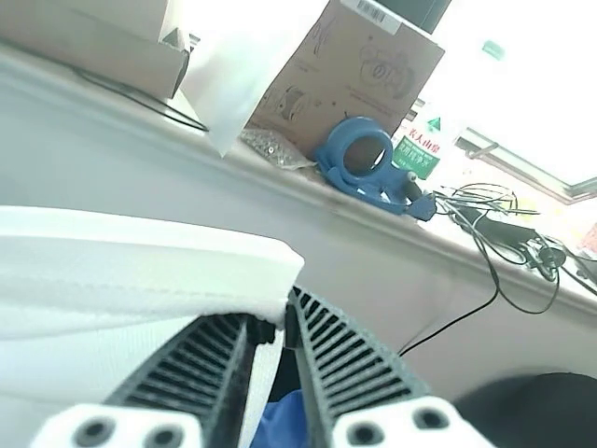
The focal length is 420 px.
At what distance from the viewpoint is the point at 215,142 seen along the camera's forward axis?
0.438 m

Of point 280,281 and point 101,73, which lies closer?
point 280,281

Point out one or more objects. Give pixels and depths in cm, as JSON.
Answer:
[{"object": "blue tape dispenser", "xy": [367, 168], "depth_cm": 59.3}, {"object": "cardboard box", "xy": [358, 61], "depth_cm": 51.8}]

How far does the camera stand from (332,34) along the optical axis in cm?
49.5

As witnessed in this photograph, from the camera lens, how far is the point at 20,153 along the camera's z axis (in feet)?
1.379

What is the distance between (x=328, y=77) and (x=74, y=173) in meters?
0.309

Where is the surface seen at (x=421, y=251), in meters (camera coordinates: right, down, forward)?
(0.181, 0.049, 0.602)

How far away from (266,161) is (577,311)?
601 millimetres

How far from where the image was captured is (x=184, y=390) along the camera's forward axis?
8.7 cm

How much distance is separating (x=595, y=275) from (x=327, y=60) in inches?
25.06

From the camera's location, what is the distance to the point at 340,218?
54.7 cm

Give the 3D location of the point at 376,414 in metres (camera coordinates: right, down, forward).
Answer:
(0.015, 0.035, 0.075)

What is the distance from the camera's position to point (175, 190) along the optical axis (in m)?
0.477

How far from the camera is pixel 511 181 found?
45.00 inches

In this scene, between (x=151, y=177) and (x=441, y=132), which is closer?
(x=151, y=177)

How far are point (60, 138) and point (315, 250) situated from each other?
12.67 inches

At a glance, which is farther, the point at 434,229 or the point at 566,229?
the point at 566,229

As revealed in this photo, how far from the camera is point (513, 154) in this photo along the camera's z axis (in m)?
1.098
